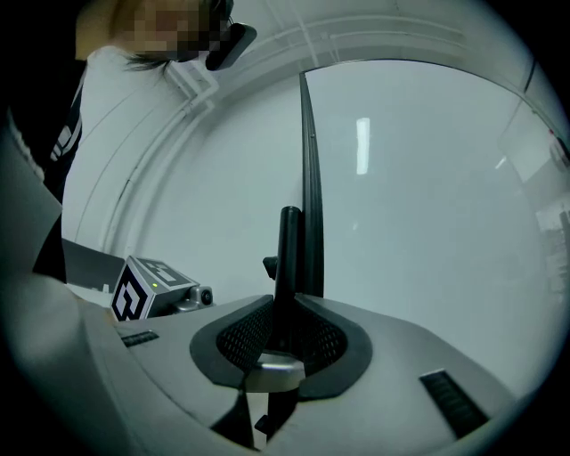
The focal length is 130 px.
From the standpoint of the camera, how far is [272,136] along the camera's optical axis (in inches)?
26.51

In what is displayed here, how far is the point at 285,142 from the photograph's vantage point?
2.000 ft

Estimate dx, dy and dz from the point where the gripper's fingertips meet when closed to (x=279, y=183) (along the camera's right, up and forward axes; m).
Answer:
(-0.022, 0.235, 0.426)

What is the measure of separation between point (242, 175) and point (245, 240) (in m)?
0.350

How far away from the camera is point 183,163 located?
3.196ft

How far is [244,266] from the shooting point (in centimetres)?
47.4

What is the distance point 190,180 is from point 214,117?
0.984m

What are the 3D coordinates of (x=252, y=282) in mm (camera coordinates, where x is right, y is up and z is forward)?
(-117, -192, 442)

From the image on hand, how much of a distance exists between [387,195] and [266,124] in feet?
2.747

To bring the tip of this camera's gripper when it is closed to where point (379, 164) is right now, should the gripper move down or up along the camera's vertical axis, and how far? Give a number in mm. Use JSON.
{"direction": "up", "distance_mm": 280}

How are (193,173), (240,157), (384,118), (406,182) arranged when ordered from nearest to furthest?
(406,182)
(384,118)
(240,157)
(193,173)

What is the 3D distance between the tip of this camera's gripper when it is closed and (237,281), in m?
0.427

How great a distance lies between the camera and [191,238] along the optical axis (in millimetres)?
655

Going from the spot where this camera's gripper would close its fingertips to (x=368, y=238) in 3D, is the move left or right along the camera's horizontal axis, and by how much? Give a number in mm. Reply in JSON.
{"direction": "right", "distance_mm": 242}

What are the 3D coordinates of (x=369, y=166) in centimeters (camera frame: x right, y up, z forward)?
(29.6, 22.0, 41.4)

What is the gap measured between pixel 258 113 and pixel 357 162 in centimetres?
94.9

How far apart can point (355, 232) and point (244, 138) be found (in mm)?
901

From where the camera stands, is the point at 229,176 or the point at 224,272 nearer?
the point at 224,272

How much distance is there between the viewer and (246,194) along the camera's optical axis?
58.8 cm

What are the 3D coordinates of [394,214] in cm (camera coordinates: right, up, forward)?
(32.4, 4.1, 34.2)

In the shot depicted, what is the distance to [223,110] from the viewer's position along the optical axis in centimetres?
130.6

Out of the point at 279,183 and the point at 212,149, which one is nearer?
the point at 279,183

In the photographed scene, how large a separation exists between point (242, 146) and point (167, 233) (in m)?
0.807

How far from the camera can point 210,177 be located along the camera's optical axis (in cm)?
78.1

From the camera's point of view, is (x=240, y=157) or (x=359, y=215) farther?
(x=240, y=157)

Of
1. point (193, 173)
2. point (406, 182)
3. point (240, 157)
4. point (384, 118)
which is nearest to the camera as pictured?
point (406, 182)

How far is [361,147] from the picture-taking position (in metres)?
0.448
